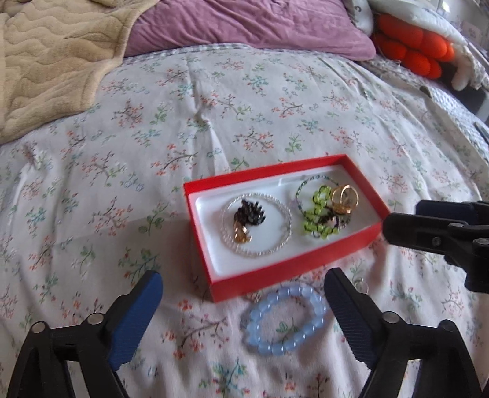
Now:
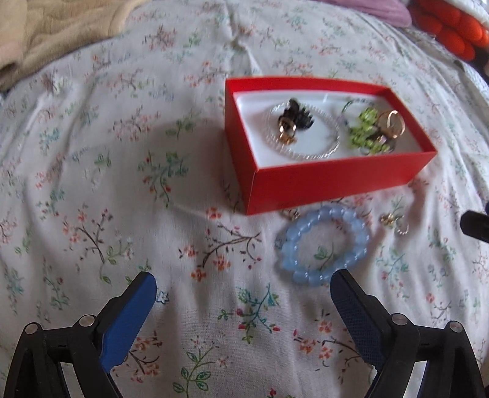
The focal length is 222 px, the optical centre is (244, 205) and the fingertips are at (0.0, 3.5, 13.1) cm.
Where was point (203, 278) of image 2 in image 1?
[183, 356]
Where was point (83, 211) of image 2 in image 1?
[77, 299]
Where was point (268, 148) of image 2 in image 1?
[225, 248]
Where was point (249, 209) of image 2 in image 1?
[215, 299]
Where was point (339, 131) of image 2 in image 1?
[292, 219]
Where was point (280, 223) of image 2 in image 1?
[243, 306]
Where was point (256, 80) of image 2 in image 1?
[211, 179]
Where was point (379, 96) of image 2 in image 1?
[335, 165]
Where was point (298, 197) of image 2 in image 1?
[256, 286]
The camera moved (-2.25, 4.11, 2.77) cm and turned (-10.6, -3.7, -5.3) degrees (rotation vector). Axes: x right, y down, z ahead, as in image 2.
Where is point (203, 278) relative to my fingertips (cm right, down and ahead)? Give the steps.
Same point in image 1: (183, 356)
Lens distortion: too large to triangulate
Depth ≈ 14.2 cm
Right of the camera ≈ -2.8 cm
Down from the camera ≈ 4.9 cm
From the fingertips = (right, down, depth) − fingertips = (-2.8, 4.9, 14.2) − (0.0, 3.5, 13.1) = (-2.8, 1.4, 1.1) cm
Between the fingers? maybe
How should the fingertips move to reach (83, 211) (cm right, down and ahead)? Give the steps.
Same point in image 1: (77, 299)
Lens distortion: too large to triangulate
Depth ≈ 15.6 cm
Right of the camera ≈ -14.1 cm
Down from the camera ≈ 0.5 cm
From the fingertips = (right, down, depth) − fingertips = (-14.1, 0.5, 15.6) − (0.0, 3.5, 13.1) = (-14.1, -3.0, 2.5) cm
Between the fingers? no
